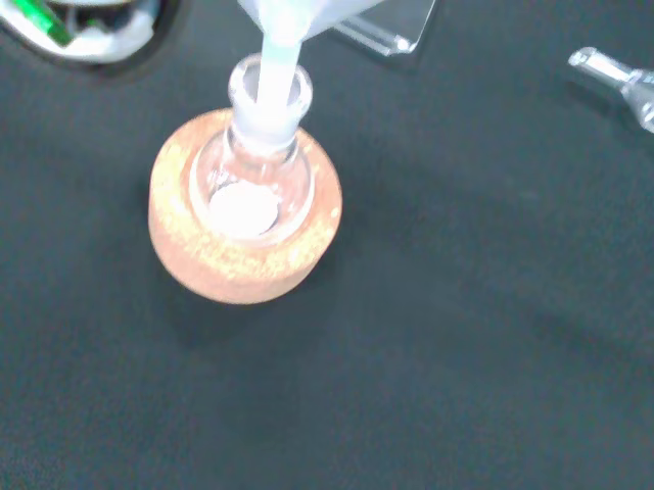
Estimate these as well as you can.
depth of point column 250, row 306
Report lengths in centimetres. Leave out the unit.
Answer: 26.6
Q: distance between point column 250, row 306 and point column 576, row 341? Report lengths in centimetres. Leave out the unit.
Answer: 16.1
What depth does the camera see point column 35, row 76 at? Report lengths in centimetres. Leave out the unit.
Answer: 27.9
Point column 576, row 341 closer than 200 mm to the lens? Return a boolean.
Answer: false
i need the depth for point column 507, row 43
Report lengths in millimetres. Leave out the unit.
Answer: 374
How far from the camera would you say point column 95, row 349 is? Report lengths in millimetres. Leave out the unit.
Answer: 242
